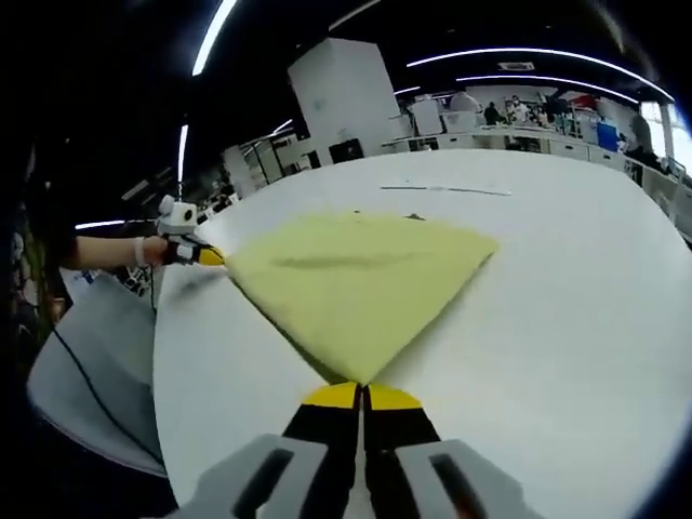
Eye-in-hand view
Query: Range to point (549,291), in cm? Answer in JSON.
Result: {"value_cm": 13.6}
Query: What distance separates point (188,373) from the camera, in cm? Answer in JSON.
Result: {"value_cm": 16.9}
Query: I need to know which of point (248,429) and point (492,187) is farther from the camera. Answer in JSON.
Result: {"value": "point (492,187)"}
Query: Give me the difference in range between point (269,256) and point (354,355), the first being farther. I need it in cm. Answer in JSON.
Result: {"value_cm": 18.2}
